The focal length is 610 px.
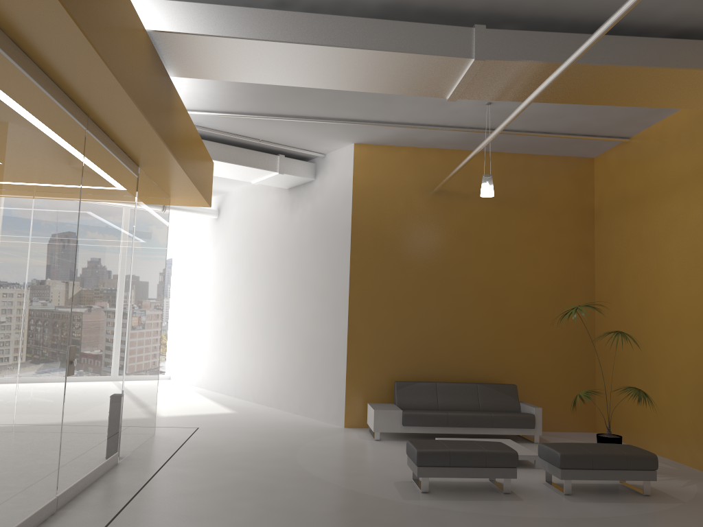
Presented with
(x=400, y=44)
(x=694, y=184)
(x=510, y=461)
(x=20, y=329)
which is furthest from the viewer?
(x=694, y=184)

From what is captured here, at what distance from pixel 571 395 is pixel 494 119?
4.57 metres

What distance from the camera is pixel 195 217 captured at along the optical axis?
1546cm

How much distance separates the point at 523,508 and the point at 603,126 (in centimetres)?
562

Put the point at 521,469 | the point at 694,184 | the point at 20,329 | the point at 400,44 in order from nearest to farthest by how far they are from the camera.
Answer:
the point at 20,329 < the point at 400,44 < the point at 521,469 < the point at 694,184

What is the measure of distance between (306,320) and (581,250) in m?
4.76

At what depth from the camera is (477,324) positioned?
9723mm

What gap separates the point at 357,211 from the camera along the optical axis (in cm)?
973

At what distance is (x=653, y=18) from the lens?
5655mm

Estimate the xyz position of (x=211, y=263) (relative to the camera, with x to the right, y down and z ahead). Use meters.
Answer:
(-3.31, -0.01, 14.33)

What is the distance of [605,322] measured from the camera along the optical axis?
31.5ft

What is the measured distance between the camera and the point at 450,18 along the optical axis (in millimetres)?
5767

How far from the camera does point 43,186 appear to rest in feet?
14.5

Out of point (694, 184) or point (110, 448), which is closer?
point (110, 448)

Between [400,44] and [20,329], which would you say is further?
[400,44]

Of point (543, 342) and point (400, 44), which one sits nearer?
point (400, 44)

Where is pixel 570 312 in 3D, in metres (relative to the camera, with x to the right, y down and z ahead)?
(2.63, 0.59, 7.33)

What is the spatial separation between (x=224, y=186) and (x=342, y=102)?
19.6 feet

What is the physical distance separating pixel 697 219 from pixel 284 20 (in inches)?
217

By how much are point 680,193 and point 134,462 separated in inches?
291

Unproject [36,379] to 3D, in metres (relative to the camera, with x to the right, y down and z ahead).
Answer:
(-2.30, 0.84, 4.43)

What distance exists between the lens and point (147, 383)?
7.76 metres

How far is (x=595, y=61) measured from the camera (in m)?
5.61
